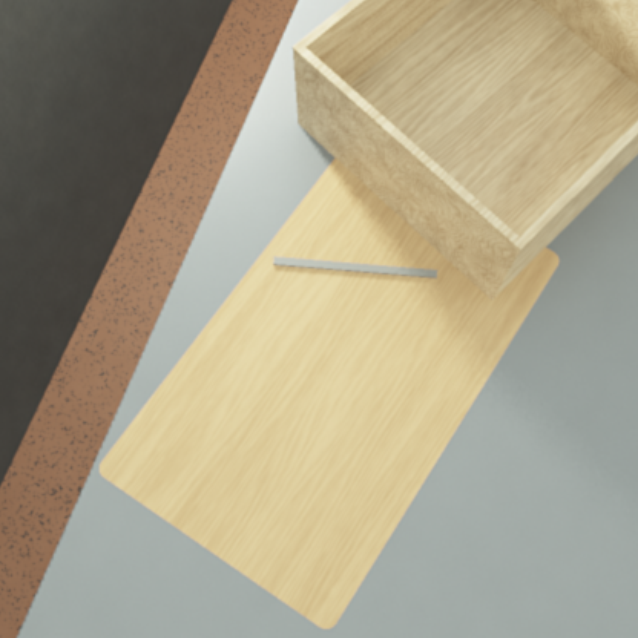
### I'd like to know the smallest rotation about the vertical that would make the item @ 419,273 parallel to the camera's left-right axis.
5°

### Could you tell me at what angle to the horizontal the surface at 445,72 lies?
0°

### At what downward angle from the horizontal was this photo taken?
72°

